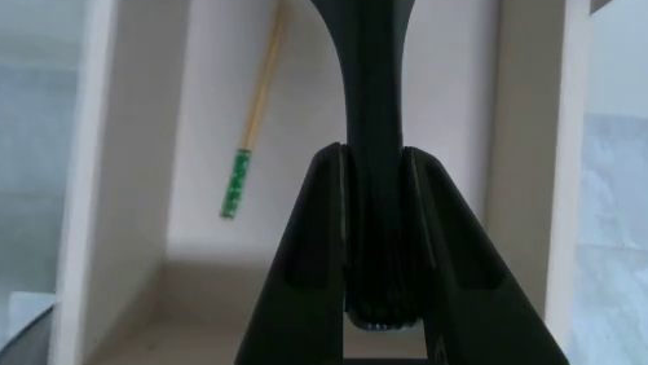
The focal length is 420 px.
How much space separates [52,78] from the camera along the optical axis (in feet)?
2.936

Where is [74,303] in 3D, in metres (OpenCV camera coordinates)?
(-0.175, 0.085, 0.307)

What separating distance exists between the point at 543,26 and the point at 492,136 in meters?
0.123

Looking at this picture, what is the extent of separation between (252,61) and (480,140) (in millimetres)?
261

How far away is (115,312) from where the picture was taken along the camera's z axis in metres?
0.356

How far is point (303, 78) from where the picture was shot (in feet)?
1.516

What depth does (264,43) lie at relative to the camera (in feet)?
1.529

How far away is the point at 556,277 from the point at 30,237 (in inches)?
37.53

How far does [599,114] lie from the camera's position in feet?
2.701

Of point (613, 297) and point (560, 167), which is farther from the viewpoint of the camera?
point (613, 297)

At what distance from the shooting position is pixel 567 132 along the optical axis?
312mm

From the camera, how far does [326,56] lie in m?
0.461

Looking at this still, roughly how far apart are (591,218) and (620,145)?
0.530ft

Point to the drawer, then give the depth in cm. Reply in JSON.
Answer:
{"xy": [132, 133], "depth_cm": 35.7}

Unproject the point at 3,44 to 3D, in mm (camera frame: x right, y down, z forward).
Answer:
(-527, -228, 710)

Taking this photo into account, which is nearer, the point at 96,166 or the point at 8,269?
the point at 96,166

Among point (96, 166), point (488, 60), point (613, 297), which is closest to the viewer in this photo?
point (96, 166)

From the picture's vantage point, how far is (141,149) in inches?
14.79

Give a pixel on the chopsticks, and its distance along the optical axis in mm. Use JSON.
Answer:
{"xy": [255, 121], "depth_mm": 457}
